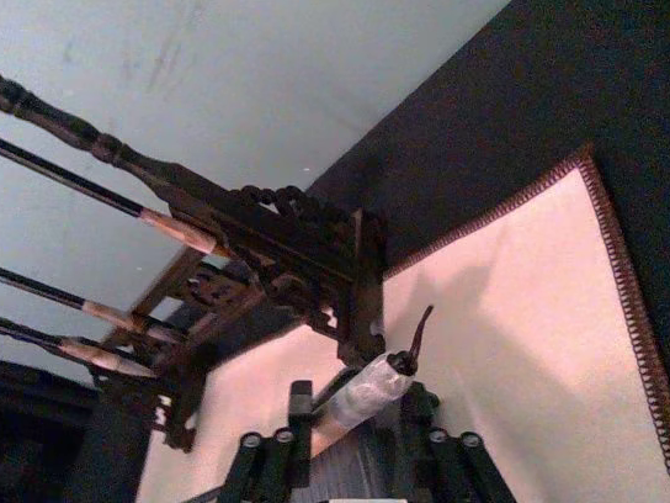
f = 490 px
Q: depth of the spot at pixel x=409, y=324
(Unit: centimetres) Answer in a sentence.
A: The camera is 25.0 centimeters from the spot at pixel x=409, y=324.
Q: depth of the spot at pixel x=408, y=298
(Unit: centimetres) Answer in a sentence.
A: The camera is 26.0 centimeters from the spot at pixel x=408, y=298.
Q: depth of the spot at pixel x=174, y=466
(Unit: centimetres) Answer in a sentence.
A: The camera is 44.5 centimeters from the spot at pixel x=174, y=466.
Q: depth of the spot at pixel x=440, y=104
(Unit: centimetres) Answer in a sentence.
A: The camera is 31.7 centimeters from the spot at pixel x=440, y=104.
